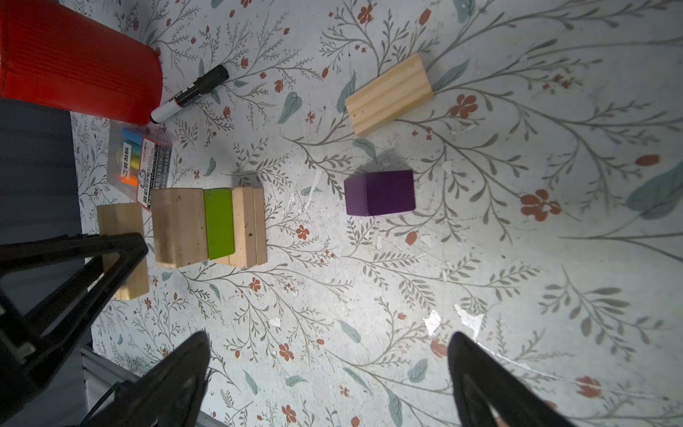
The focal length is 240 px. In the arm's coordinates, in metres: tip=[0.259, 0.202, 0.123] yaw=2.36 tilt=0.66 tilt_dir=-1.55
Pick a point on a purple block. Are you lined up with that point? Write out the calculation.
Purple block: at (381, 192)
Spot straight below the gripper: (395, 271)
Gap right in the picture ≈ -0.005 m
Gap up in the picture ≈ 0.059 m
Picture right, in the arm's axes = (cos(yaw), sin(yaw)) = (cos(2.36), sin(2.36)) = (-0.710, 0.704)
Picture up, in the arm's axes = (-sin(yaw), cos(yaw)) = (-0.704, -0.710)
Move = gap right · picture right + gap up · picture up = -0.005 · (-0.710, 0.704) + 0.059 · (-0.704, -0.710) = (-0.038, -0.045) m
Goal = tip + move = (0.259, 0.202) + (-0.038, -0.045) = (0.221, 0.157) m
Length of the move = √((-0.038)² + (-0.045)²) = 0.059 m
Lined up (within 0.02 m)? 0.059 ≥ 0.02, so no
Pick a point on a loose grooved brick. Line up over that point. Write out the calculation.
Loose grooved brick: at (390, 94)
Spot straight below the gripper: (395, 271)
Gap right in the picture ≈ 0.000 m
Gap up in the picture ≈ 0.125 m
Picture right, in the arm's axes = (cos(yaw), sin(yaw)) = (cos(2.36), sin(2.36)) = (-0.710, 0.704)
Picture up, in the arm's axes = (-sin(yaw), cos(yaw)) = (-0.704, -0.710)
Move = gap right · picture right + gap up · picture up = 0.000 · (-0.710, 0.704) + 0.125 · (-0.704, -0.710) = (-0.088, -0.089) m
Goal = tip + move = (0.259, 0.202) + (-0.088, -0.089) = (0.171, 0.113) m
Length of the move = √((-0.088)² + (-0.089)²) = 0.125 m
Lined up before the move (within 0.02 m)? 0.125 ≥ 0.02, so no
